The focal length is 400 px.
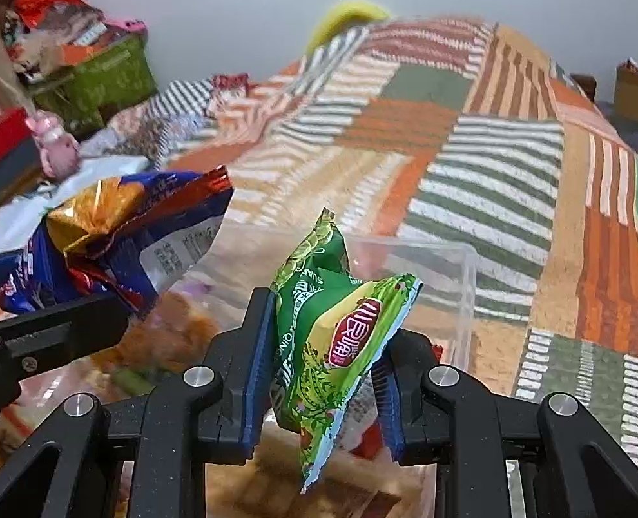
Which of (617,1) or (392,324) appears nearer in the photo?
(392,324)

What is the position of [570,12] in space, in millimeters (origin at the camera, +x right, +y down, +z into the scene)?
(940, -862, 1032)

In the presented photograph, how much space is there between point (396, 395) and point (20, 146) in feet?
4.21

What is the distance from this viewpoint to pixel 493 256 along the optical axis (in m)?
0.29

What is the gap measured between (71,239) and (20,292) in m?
0.05

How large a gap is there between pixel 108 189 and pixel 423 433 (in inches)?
4.46

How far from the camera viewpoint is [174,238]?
0.408 feet

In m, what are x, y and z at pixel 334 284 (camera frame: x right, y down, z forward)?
(0.004, 0.007, 0.103)

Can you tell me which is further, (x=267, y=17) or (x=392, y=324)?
(x=267, y=17)

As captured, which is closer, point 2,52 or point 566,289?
point 566,289

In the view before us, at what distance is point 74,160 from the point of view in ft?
3.10

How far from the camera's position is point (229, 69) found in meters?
1.58

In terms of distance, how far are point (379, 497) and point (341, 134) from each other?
377mm

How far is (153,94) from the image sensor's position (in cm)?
165.5

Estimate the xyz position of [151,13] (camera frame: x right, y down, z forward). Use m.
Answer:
(-0.768, -1.085, 1.429)

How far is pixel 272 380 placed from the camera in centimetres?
10.0

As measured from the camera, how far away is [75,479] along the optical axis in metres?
0.05

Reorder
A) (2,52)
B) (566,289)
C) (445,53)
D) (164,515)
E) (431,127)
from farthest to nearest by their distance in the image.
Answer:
(2,52) > (445,53) > (431,127) > (566,289) > (164,515)

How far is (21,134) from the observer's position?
35.76 inches

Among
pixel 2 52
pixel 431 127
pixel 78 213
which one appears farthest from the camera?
pixel 2 52

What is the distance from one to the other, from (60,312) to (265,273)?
207mm

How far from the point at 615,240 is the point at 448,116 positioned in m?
0.23

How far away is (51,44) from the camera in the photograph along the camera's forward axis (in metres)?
1.25
